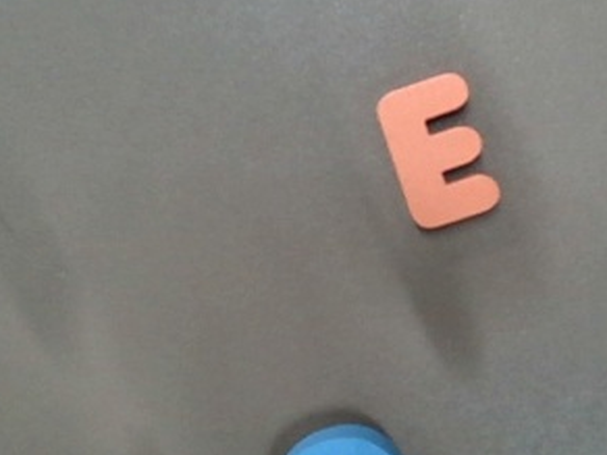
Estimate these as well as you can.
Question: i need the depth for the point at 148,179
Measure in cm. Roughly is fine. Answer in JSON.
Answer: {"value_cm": 19}

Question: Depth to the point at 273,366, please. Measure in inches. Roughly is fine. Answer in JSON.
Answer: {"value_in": 8}

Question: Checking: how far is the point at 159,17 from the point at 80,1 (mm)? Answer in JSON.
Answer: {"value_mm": 18}

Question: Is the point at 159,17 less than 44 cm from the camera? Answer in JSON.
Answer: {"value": true}

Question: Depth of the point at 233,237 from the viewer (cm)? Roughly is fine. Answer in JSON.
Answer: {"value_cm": 19}

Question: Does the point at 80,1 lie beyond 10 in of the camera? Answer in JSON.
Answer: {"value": false}

